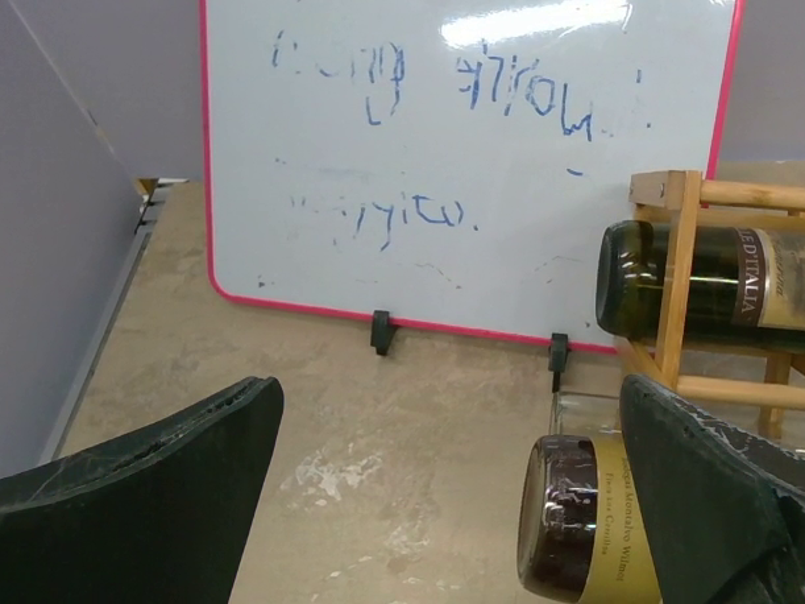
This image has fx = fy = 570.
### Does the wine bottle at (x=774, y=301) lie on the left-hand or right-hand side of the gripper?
right

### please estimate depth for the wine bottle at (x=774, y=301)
31.5cm

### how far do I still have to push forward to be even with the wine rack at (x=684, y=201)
14.5cm

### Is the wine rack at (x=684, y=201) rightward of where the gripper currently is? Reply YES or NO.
YES

